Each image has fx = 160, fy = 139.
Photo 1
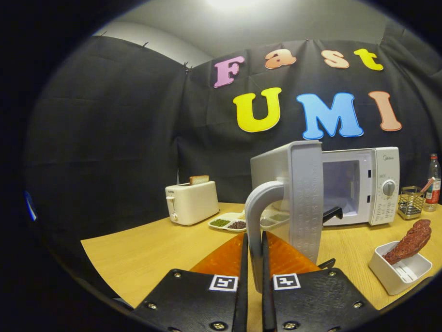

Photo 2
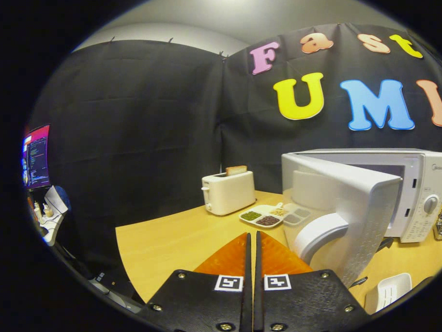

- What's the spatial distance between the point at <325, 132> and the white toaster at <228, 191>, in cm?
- approx. 54.0 centimeters
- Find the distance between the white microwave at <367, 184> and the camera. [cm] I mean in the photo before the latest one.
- approx. 24.9 centimeters
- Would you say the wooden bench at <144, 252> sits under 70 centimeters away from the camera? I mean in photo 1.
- yes
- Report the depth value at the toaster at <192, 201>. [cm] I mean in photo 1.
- approx. 55.8 centimeters
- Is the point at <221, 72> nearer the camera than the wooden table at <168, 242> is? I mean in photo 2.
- no
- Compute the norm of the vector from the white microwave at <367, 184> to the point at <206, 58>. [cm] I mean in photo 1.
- approx. 276.1 centimeters
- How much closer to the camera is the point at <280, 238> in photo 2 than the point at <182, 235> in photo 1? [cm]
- 10.1 centimeters
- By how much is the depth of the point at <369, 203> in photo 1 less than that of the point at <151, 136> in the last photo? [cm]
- 65.8 centimeters
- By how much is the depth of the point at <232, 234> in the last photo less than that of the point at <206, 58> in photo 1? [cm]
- 157.9 centimeters
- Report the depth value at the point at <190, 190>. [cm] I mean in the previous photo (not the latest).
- approx. 56.0 centimeters
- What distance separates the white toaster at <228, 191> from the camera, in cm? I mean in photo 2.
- approx. 58.5 centimeters
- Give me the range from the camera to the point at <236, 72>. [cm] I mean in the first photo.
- approx. 97.5 centimeters
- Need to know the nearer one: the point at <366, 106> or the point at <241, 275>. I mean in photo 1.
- the point at <241, 275>
